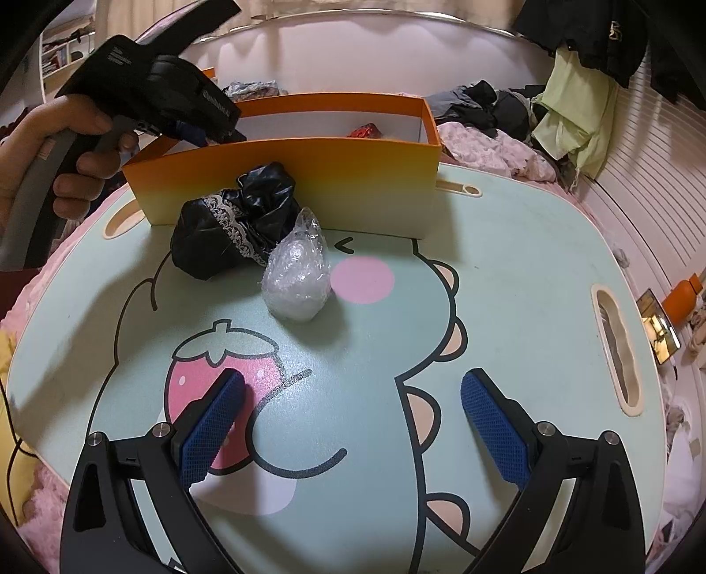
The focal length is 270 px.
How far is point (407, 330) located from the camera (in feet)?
0.415

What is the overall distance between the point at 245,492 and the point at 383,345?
8.8 centimetres

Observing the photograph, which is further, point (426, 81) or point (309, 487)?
point (426, 81)

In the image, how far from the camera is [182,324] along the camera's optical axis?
0.426ft

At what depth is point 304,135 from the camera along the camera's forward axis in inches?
9.05

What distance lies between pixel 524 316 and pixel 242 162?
0.601 feet

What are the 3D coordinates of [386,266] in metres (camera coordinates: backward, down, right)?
(-0.153, -0.016, 0.021)

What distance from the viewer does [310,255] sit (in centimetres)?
11.8

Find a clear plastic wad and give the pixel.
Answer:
(298,274)

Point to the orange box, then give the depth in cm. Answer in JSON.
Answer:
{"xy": [309, 177], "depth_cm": 14.1}

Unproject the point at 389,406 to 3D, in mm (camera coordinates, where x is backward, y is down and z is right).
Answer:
(-103, 45, 16)

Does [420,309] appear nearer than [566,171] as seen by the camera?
Yes

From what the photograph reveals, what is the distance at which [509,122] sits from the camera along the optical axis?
0.768 m

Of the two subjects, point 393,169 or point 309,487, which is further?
point 393,169

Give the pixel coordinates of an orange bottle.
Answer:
(682,296)

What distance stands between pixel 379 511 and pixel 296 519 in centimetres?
3.1

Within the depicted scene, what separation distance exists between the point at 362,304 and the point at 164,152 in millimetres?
234

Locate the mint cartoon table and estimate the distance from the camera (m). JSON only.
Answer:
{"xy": [508, 274], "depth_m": 0.148}

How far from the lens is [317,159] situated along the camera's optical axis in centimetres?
13.0

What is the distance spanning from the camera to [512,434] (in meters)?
0.063

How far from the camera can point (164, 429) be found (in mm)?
62
